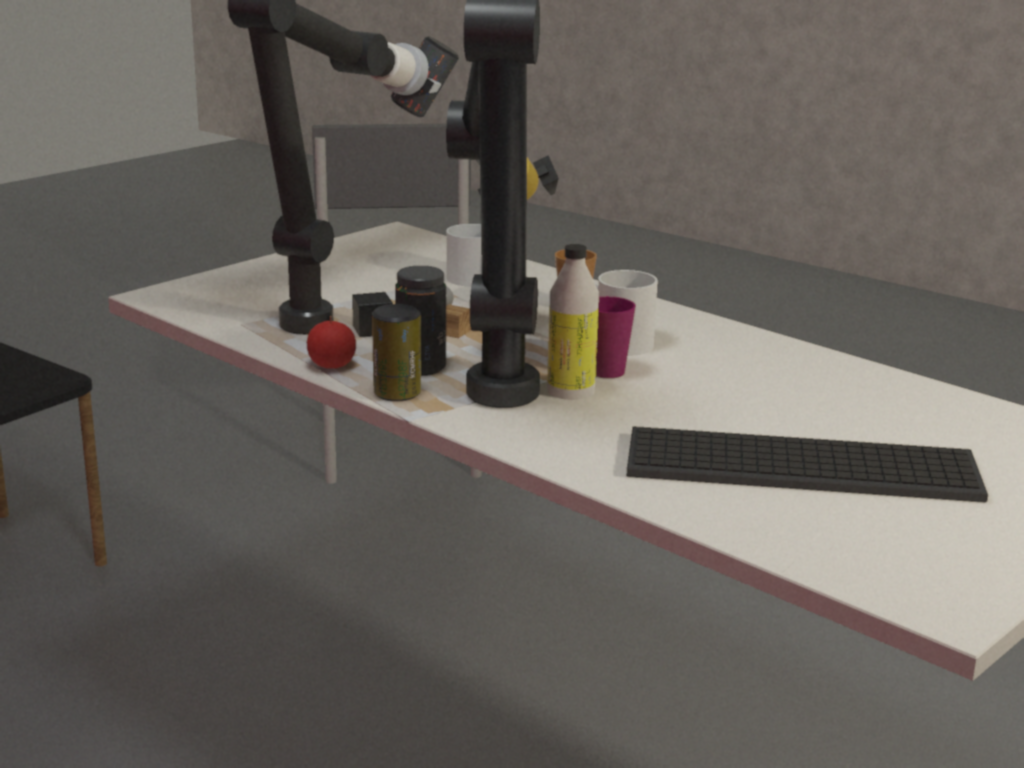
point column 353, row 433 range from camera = 414 cm
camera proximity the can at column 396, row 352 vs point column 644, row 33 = The can at column 396, row 352
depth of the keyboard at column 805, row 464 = 183 cm
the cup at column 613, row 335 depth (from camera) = 209 cm
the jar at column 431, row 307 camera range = 208 cm
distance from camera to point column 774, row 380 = 213 cm
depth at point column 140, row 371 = 454 cm
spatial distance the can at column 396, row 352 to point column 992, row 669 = 171 cm
